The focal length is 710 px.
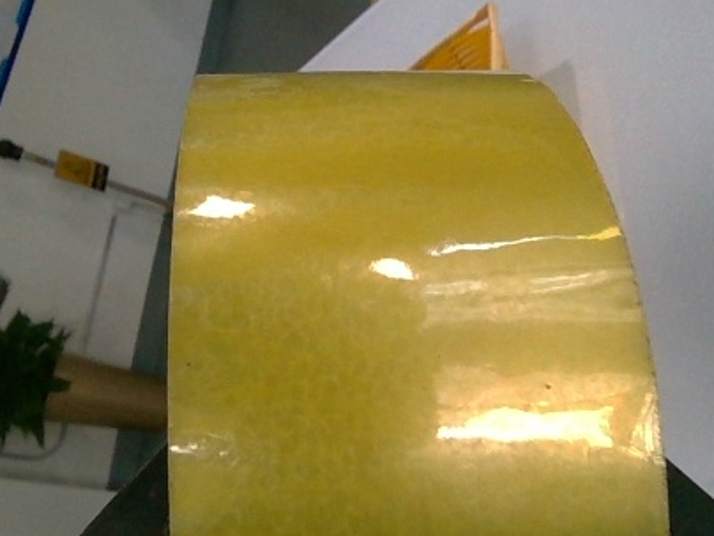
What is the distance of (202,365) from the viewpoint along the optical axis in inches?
2.62

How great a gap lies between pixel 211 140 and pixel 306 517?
0.134 ft

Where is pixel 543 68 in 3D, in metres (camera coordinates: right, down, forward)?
(0.150, -0.161, 0.565)

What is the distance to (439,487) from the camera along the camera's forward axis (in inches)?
2.61

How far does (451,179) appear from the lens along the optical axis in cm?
7.7

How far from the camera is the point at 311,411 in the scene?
0.066m

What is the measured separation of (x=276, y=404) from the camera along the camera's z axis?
66 mm

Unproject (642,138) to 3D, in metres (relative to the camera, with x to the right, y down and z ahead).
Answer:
(0.188, -0.085, 0.465)

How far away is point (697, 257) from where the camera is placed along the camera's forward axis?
1.348 ft

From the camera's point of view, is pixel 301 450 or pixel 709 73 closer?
pixel 301 450

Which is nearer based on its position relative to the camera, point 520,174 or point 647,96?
point 520,174

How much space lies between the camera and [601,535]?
68 millimetres

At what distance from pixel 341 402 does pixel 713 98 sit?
0.440m

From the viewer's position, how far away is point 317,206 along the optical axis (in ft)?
0.241

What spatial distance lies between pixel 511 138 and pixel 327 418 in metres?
0.039

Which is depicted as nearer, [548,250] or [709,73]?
[548,250]

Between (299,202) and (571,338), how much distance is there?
3.1 cm

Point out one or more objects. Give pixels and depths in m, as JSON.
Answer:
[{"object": "tape", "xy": [414, 386], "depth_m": 0.068}]
